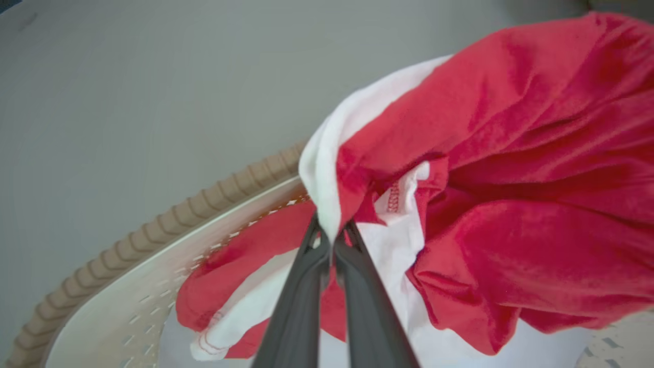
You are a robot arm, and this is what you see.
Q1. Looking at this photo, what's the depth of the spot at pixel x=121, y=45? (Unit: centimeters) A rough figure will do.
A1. 28 cm or so.

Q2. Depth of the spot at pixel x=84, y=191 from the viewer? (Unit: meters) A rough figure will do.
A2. 0.27 m from the camera.

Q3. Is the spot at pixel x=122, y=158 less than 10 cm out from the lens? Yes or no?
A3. No

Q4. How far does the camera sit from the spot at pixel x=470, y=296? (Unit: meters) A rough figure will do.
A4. Roughly 0.14 m.

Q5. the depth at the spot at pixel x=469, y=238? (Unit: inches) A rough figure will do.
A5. It's about 5 in away.

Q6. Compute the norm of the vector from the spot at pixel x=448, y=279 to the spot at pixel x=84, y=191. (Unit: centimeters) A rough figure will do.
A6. 37 cm

